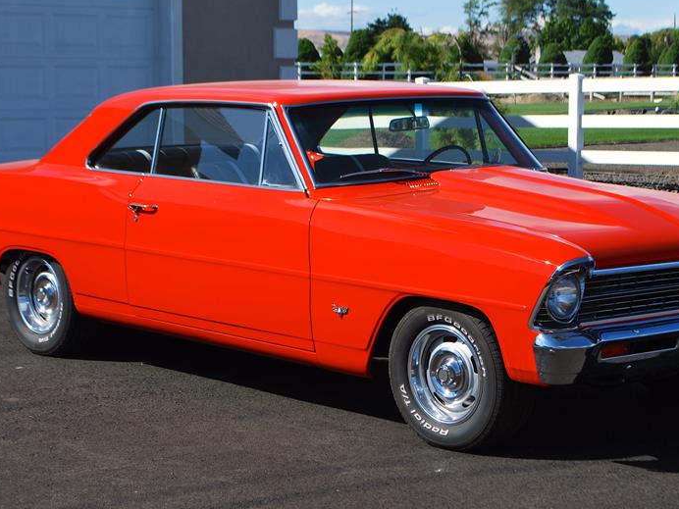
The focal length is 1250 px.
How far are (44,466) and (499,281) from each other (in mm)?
2052

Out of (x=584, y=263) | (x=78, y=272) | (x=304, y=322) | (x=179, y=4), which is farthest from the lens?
(x=179, y=4)

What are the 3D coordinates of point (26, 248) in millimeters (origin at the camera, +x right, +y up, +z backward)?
(-1824, 34, -7314)

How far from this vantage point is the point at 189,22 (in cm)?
1419

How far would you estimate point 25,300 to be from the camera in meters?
7.53

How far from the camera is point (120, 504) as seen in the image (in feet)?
15.7

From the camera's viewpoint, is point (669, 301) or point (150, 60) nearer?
point (669, 301)

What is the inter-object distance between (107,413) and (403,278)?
5.72 ft

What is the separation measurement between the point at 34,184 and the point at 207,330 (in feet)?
5.38

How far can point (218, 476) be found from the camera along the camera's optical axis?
5.11m

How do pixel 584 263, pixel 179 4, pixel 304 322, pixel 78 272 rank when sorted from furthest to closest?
pixel 179 4 > pixel 78 272 > pixel 304 322 > pixel 584 263

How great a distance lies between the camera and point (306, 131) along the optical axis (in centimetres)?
617

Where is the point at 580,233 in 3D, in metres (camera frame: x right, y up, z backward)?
(0.99, 0.08, -5.13)

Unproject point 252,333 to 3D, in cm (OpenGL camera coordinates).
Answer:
(-42, -39, -611)

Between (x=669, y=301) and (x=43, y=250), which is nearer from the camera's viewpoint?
(x=669, y=301)

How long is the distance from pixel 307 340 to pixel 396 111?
1.40 meters

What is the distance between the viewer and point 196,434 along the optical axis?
5.74 metres

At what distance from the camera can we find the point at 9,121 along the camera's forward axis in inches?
520

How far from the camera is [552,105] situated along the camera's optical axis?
4528 cm

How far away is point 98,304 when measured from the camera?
695cm

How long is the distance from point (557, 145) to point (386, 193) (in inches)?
813

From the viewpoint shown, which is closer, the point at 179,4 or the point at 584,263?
the point at 584,263

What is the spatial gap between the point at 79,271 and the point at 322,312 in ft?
6.09
